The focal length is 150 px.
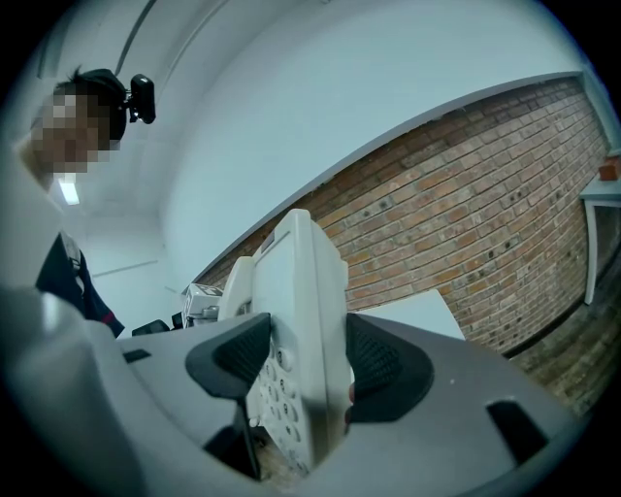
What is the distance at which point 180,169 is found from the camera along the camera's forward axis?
1.244m

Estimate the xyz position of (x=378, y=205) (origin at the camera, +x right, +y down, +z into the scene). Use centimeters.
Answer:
(30.6, -17.7, 61.5)

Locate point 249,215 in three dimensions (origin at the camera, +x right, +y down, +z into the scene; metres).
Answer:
(-0.348, -0.170, 0.801)

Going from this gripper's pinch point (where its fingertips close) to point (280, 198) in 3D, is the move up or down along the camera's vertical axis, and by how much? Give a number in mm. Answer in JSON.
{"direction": "up", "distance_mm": 275}

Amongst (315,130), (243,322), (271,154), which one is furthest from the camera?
(271,154)

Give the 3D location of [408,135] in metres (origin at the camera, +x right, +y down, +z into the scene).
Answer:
(0.429, -0.482, 0.489)

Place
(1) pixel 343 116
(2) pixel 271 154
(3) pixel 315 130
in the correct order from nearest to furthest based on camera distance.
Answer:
(1) pixel 343 116 → (3) pixel 315 130 → (2) pixel 271 154

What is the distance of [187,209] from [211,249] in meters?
0.609

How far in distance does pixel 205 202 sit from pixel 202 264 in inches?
23.77

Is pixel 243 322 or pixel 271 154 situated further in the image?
pixel 271 154

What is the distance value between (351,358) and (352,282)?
69.1cm

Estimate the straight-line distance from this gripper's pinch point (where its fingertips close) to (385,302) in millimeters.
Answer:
712

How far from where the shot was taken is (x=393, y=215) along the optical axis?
59.3 cm

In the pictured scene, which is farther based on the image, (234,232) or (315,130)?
(234,232)

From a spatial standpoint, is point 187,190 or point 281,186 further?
point 187,190

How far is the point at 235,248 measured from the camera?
1139mm

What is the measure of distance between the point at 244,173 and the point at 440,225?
1.030m

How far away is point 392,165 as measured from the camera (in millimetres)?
554

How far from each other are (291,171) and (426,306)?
0.820 meters

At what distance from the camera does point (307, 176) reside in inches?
23.64

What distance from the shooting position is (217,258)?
1.106 m

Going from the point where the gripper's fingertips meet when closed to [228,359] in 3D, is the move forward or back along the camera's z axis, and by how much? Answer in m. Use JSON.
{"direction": "back", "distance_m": 0.056}

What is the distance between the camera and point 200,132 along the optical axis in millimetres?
969

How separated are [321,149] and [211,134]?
1041 millimetres

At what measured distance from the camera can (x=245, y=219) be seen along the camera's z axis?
82.4 centimetres

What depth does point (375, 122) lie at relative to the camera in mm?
433

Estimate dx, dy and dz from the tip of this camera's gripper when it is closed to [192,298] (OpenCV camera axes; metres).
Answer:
(-0.178, 0.031, 0.080)
